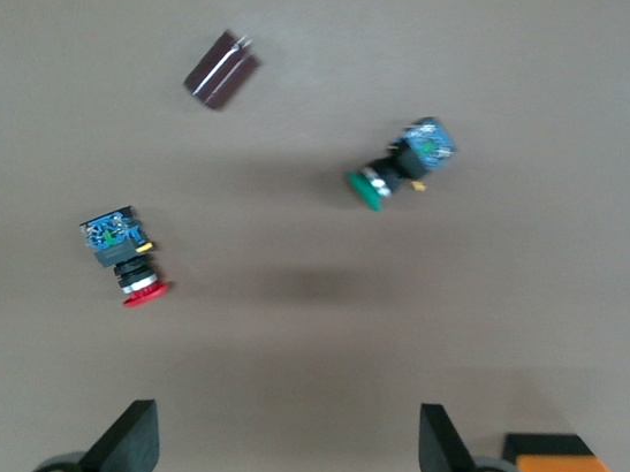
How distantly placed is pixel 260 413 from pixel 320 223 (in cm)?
19.9

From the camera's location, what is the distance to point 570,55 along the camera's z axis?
341 mm

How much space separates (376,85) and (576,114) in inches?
6.39

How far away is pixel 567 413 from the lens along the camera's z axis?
0.427 m

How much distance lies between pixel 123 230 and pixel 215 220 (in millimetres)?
73

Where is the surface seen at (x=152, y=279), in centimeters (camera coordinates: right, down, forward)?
(-13.5, 3.6, 37.2)

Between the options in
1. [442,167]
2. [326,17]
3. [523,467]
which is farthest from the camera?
[523,467]

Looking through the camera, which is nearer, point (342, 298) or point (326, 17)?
point (326, 17)

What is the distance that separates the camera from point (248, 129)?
0.358m

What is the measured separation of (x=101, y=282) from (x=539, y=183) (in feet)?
1.266

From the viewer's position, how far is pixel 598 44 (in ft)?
1.112

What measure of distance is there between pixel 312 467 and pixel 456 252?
0.262 m

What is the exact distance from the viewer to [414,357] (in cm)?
41.1

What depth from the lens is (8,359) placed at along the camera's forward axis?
415mm

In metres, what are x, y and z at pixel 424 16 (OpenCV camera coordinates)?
(0.082, -0.164, 0.335)

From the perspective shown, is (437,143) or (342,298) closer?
(437,143)

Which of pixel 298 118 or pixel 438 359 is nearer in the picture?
pixel 298 118

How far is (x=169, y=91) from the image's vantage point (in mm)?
351

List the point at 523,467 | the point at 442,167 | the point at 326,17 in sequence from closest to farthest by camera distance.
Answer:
the point at 326,17 → the point at 442,167 → the point at 523,467

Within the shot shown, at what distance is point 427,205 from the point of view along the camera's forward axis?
0.373 meters

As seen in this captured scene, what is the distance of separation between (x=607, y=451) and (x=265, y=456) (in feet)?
1.143

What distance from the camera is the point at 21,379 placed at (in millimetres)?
421

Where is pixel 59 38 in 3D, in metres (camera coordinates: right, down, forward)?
(-0.193, -0.149, 0.342)
